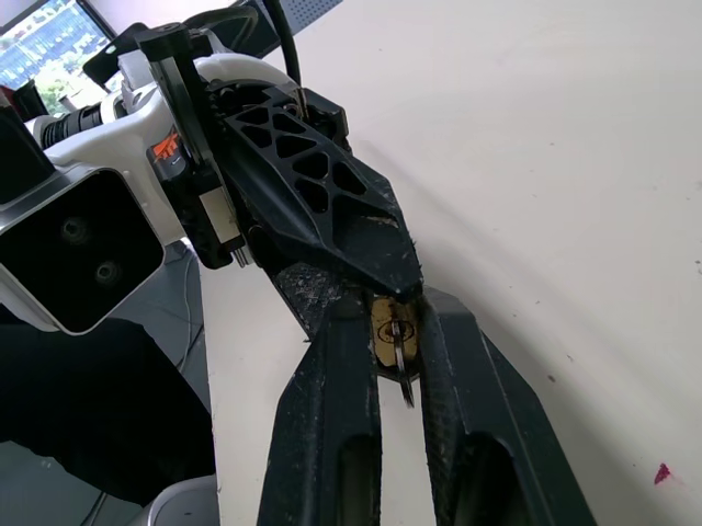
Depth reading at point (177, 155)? 118 millimeters.
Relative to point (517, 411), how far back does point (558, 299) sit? 121 millimeters.
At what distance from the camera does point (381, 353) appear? 90 millimeters.
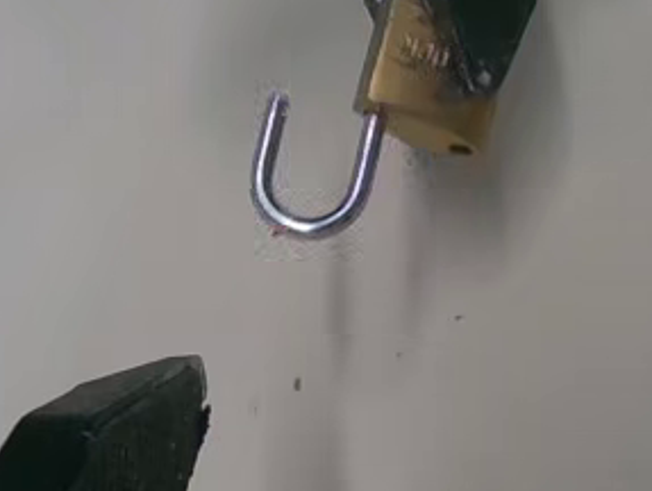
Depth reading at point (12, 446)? 75 millimeters.
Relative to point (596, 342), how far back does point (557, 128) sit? 30 millimeters.
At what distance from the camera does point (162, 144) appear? 233 millimeters.
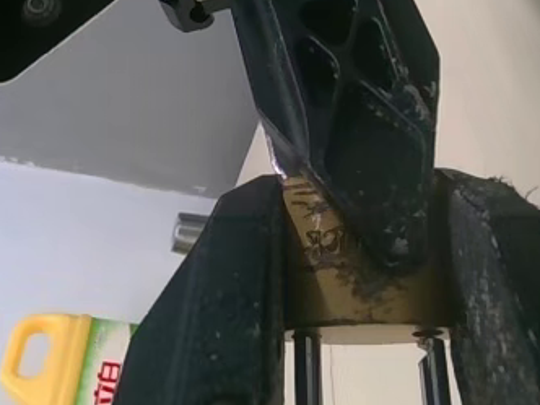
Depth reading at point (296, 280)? 87 millimeters.
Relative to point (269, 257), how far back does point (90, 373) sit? 512 millimeters.
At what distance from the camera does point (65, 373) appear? 575 millimeters.
